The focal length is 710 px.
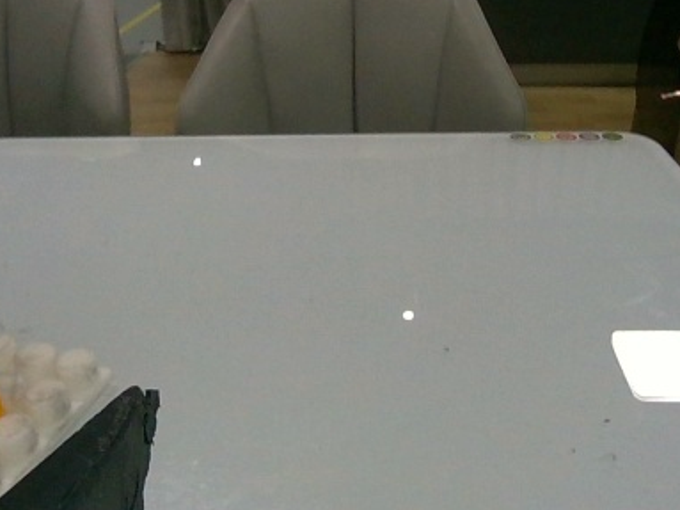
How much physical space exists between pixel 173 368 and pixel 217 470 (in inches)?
4.21

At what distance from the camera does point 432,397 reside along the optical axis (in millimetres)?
488

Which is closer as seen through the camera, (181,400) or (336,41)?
(181,400)

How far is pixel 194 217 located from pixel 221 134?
261 millimetres

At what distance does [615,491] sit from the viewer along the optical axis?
0.415m

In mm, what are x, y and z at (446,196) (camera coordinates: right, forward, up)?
(113, 745, 62)

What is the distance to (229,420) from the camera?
0.473 metres

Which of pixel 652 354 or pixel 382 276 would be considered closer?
pixel 652 354

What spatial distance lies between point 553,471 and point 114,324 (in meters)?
0.346

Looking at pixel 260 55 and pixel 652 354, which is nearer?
pixel 652 354

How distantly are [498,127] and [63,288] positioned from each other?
0.593 meters

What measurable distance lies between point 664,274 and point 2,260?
59.7 cm

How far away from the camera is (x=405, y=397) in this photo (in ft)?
1.603

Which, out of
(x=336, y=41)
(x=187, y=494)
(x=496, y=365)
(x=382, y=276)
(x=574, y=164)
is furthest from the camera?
(x=336, y=41)

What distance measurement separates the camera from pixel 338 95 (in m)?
1.007

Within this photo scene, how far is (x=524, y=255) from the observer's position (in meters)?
0.639

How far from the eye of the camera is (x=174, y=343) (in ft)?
1.785

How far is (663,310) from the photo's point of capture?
56.4 centimetres

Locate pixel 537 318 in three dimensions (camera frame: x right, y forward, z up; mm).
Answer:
(156, 559, -51)

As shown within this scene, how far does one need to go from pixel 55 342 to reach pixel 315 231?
0.838 feet

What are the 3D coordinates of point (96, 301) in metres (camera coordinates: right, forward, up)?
(-0.203, 0.597, -0.038)

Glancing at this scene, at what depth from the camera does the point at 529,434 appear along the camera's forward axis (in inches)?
17.92

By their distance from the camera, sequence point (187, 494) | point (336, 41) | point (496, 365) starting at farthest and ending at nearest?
point (336, 41), point (496, 365), point (187, 494)
